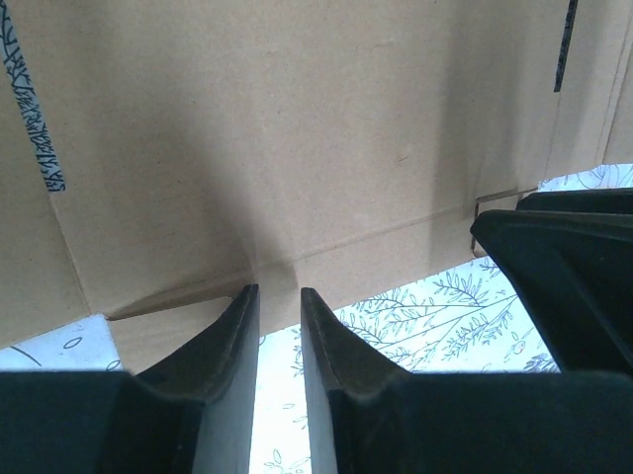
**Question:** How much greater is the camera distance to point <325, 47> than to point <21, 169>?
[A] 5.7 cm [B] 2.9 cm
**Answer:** [B] 2.9 cm

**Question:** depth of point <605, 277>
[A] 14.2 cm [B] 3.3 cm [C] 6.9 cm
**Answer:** [A] 14.2 cm

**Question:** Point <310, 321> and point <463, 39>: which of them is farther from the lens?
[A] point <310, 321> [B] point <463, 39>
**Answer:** [B] point <463, 39>

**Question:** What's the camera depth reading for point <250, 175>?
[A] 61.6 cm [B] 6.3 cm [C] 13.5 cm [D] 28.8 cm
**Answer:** [C] 13.5 cm

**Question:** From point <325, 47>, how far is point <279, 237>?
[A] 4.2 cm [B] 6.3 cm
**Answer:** [B] 6.3 cm

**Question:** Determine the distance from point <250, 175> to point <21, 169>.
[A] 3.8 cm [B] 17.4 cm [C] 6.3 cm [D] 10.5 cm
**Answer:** [C] 6.3 cm

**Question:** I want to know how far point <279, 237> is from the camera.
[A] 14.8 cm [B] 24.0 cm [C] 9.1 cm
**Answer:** [A] 14.8 cm

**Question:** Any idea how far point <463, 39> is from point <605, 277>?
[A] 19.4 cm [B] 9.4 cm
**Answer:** [B] 9.4 cm

